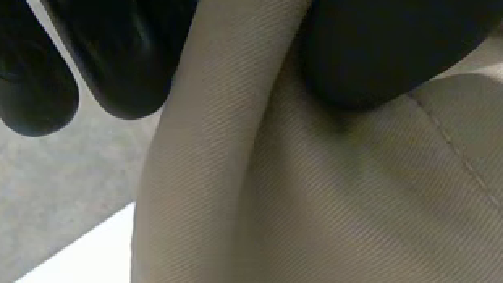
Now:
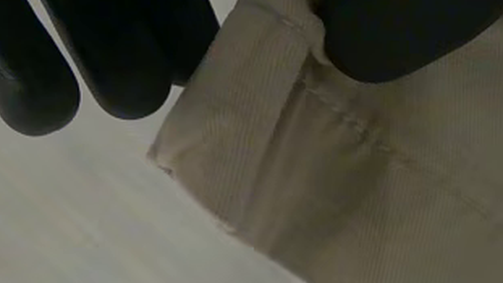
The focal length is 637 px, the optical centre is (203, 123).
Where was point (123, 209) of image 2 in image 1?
out of view
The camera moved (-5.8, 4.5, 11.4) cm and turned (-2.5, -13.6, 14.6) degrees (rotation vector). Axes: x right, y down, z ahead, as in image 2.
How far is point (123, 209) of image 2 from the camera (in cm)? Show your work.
Same point in image 1: out of view, so can't triangulate
Depth ≈ 62.6 cm
